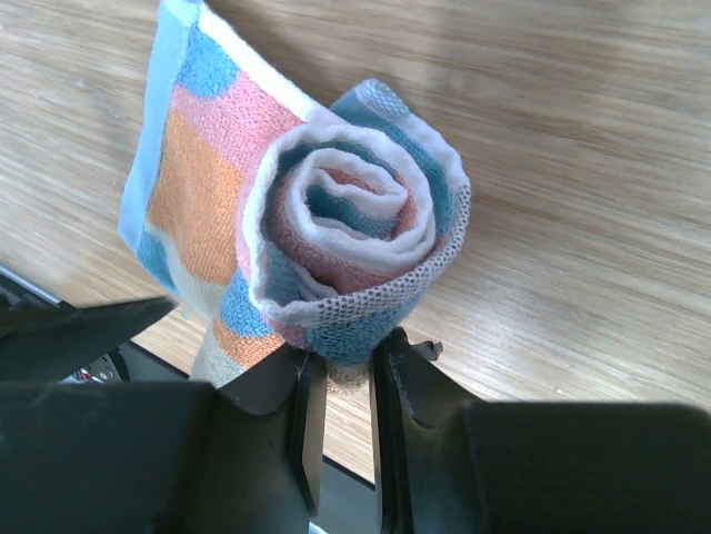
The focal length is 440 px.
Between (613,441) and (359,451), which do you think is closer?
(613,441)

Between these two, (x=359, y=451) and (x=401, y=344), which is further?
(x=359, y=451)

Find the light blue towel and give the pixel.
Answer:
[333, 223]

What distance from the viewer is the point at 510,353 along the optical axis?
0.151 meters

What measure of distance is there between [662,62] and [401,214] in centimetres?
6.2

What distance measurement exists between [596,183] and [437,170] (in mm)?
39

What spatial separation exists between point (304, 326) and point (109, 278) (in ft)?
0.811

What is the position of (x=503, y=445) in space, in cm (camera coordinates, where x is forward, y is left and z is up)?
(3.2, -1.1, -1.3)

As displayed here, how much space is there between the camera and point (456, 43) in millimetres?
105

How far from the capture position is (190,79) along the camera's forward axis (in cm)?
13.7

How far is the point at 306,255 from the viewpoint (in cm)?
10.4

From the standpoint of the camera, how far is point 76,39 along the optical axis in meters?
0.174

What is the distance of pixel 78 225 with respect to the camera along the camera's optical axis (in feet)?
0.887

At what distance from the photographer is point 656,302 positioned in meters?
0.115

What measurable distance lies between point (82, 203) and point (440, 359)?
22.1 cm

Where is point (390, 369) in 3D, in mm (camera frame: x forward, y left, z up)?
(93, -7, -22)

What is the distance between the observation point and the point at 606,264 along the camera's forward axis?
0.116 metres

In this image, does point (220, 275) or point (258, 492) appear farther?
point (220, 275)
